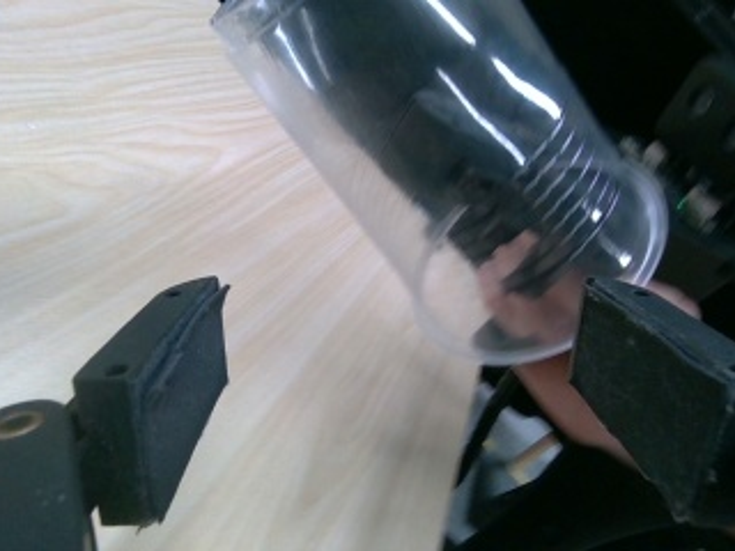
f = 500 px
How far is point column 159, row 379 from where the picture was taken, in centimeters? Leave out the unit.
7.0

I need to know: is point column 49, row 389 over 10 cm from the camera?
Yes.

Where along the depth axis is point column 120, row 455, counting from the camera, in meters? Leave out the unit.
0.065

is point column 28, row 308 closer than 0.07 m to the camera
No.

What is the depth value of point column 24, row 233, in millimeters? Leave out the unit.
191

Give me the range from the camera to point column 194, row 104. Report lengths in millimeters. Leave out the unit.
334

